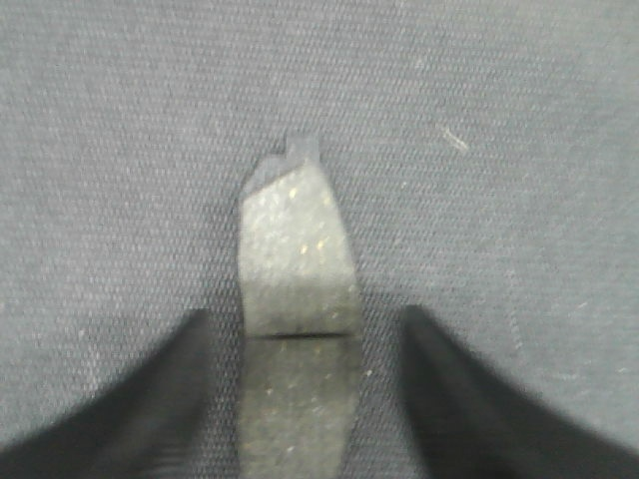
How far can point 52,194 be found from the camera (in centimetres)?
14.4

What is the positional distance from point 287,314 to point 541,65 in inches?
4.23

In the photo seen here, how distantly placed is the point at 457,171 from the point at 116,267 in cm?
10.7

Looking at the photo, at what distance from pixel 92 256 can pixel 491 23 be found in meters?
0.138

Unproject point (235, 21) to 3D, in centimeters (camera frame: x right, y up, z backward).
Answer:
(-2.1, 5.7, -14.5)

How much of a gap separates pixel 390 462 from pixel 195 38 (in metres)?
0.142

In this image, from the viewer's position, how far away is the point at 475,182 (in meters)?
0.152

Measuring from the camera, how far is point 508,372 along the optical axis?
155 mm

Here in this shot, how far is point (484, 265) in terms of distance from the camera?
6.05 inches

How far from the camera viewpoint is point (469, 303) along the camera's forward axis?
154mm

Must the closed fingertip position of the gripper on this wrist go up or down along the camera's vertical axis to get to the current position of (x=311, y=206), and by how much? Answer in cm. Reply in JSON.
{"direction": "up", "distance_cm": 3.3}

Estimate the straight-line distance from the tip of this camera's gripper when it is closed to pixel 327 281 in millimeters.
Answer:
23

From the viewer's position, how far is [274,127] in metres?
0.147

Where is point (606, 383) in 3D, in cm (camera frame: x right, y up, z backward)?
(9.6, -5.3, -15.8)

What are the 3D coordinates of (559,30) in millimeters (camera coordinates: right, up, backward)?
(77, 57, -151)

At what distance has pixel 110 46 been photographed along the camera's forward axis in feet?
0.470

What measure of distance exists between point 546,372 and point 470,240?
0.049m

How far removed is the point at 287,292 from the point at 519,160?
0.082 meters

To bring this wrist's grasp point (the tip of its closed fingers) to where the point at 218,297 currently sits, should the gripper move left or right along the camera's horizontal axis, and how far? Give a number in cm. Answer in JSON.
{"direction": "left", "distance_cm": 2.7}

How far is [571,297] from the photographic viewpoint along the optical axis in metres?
0.156

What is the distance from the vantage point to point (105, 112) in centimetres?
14.4

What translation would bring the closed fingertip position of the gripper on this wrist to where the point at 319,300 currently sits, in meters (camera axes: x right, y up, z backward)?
(0.003, 0.007, -0.018)
